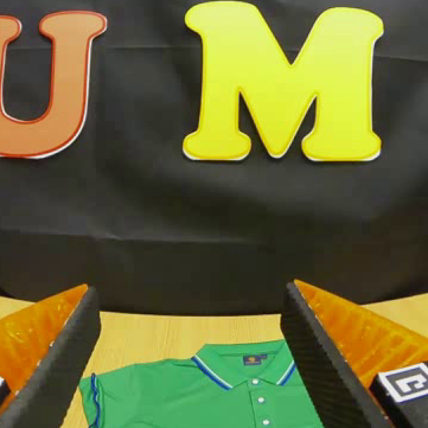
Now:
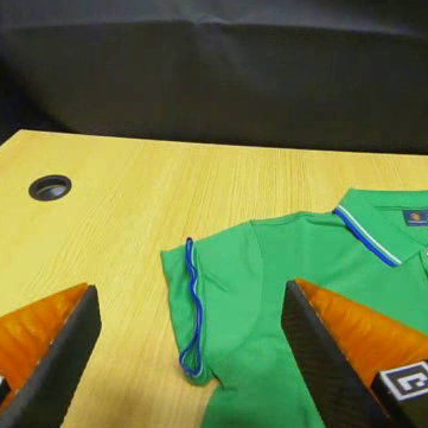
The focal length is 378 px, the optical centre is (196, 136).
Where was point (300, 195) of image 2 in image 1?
[171, 347]
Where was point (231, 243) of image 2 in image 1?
[121, 376]
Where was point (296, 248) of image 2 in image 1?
[163, 379]
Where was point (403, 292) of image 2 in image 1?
[229, 404]
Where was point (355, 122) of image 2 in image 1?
[214, 298]
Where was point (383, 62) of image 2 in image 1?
[231, 257]
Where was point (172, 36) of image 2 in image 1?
[80, 242]
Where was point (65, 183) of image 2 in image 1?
hidden
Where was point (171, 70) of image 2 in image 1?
[80, 264]
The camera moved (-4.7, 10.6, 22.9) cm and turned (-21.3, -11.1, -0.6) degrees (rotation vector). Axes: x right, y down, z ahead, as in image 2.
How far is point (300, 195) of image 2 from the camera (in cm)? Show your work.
Same point in image 1: (171, 347)
Lens distortion: too large to triangulate
Depth ≈ 41.3 cm
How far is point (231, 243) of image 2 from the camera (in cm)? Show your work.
Same point in image 1: (121, 376)
Lens distortion: too large to triangulate
Depth ≈ 34.1 cm
